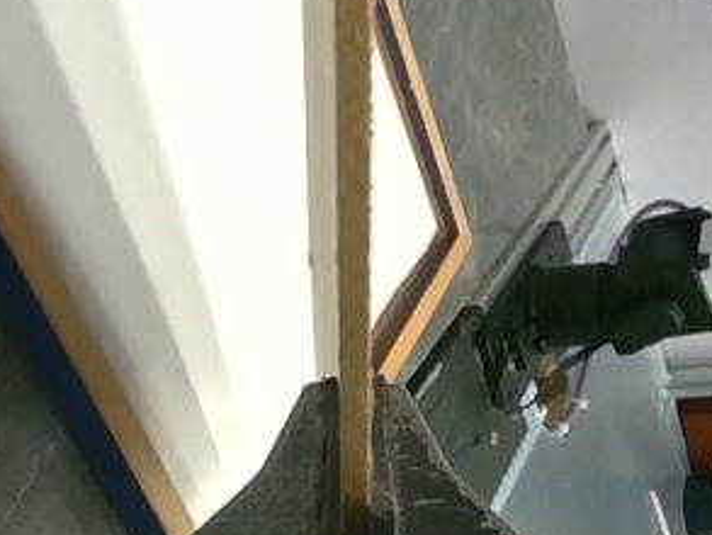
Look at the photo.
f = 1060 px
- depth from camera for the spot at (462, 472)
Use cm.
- Approximately 69.0 cm
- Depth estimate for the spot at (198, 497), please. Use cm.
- Approximately 45.4 cm
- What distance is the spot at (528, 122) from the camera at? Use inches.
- Approximately 34.2 in
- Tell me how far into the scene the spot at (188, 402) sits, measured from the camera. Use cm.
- Approximately 45.2 cm
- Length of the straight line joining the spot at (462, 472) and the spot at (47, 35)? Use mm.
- Approximately 414 mm
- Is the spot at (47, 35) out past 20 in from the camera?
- No
